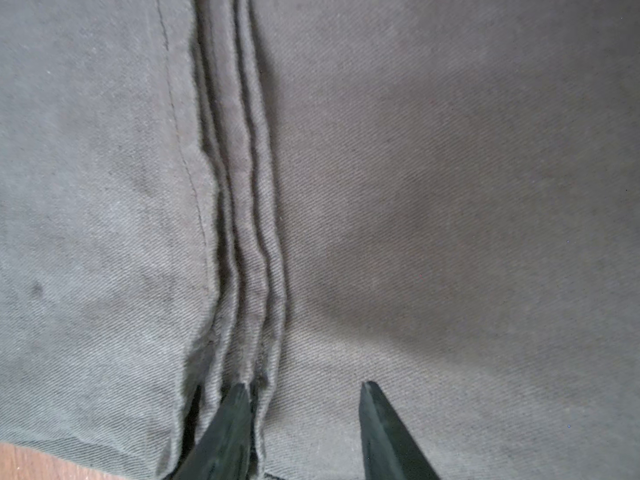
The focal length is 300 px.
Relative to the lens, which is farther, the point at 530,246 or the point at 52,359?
the point at 52,359

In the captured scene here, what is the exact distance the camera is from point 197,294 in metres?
0.129

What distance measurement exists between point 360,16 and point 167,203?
102 mm

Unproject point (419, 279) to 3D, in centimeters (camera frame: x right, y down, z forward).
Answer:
(4.0, 1.5, 12.1)

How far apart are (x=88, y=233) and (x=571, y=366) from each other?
0.203 m

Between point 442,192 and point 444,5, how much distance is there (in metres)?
0.061

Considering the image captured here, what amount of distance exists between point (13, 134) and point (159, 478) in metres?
0.165

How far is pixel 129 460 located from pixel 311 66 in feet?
0.643

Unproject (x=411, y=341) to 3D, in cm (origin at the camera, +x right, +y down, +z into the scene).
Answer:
(3.8, 3.9, 12.6)

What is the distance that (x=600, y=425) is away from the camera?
0.386ft

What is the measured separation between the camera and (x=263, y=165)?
0.392 ft

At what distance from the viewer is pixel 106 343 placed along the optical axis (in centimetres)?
13.7

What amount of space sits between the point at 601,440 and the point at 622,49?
131mm

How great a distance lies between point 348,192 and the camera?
11.8 centimetres

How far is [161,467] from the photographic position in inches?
5.72

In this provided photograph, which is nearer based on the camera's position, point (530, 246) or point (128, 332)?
point (530, 246)

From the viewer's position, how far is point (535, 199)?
0.109m

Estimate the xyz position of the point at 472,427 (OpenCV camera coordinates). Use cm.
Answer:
(6.3, 7.2, 12.7)

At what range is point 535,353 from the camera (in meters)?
0.118

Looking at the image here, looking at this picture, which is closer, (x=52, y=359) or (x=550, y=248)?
(x=550, y=248)

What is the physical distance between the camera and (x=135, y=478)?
0.153 m
